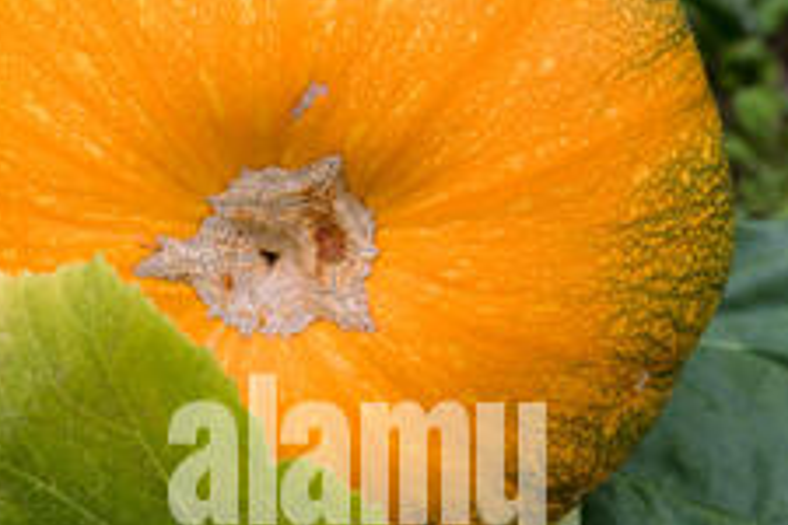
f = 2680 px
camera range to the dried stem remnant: 80cm.
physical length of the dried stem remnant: 7cm.
